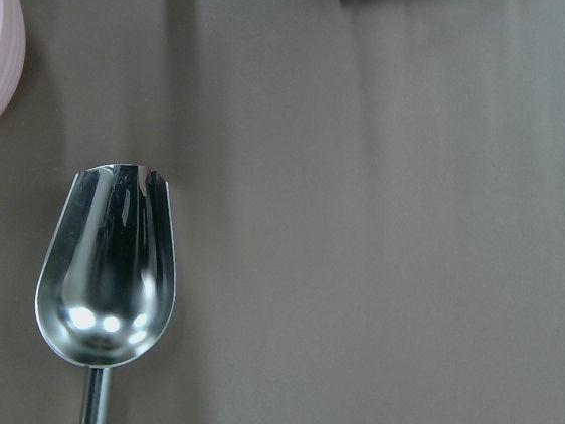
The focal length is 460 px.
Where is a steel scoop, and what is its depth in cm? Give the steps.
Location: (107, 258)
Opposite edges: (35, 301), (174, 301)
Size in pixels = 174 - 35 = 139 px
True size: about 9.5 cm
Depth = focal length * true size / size in pixels = 460 * 9.5 / 139 = 31.4 cm
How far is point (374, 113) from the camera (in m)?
0.359
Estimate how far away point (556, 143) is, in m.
0.356
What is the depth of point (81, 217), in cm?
33.1
